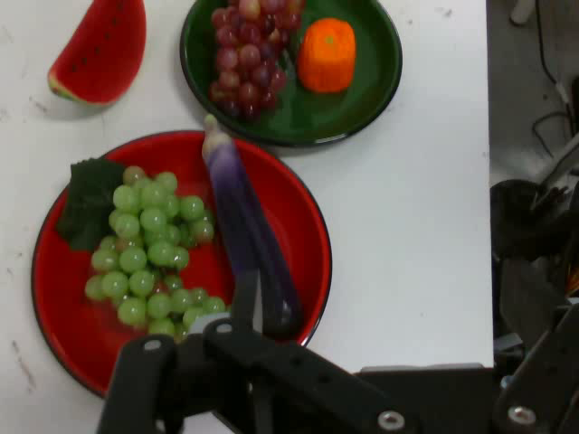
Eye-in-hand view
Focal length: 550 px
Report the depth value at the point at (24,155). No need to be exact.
52 cm
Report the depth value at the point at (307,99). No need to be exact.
56 cm
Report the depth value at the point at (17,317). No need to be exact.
46 cm
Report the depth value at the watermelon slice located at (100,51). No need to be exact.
50 cm
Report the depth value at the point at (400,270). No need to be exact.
51 cm
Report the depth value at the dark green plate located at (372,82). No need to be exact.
57 cm
